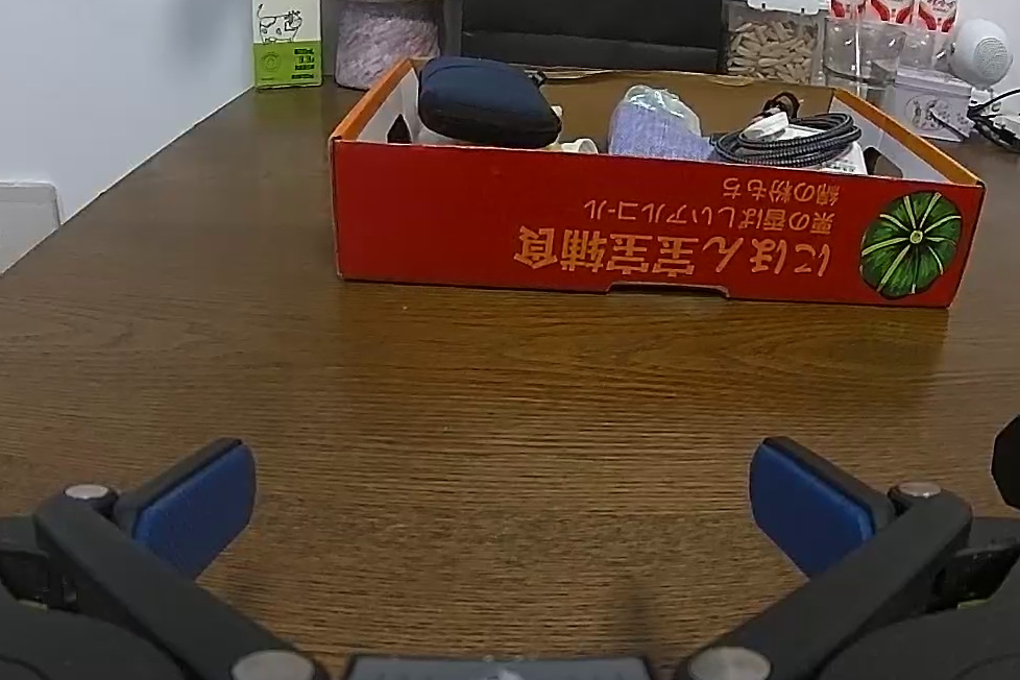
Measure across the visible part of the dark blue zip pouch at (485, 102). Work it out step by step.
Physical size ~ 7.1 cm
Edge pixels: (417, 96), (553, 109)
Size in pixels = sqrt((553 - 417)**2 + (109 - 96)**2) = 137 px
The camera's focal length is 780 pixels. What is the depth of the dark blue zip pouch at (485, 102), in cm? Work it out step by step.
Distance = focal length * physical size / size in pixels = 780 * 7.1 / 137 = 40.4 cm
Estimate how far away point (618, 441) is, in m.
0.281
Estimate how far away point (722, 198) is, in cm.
35.8
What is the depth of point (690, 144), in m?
0.496
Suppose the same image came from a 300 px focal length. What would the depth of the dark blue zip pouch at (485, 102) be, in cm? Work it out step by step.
Distance = focal length * physical size / size in pixels = 300 * 7.1 / 137 = 15.5 cm
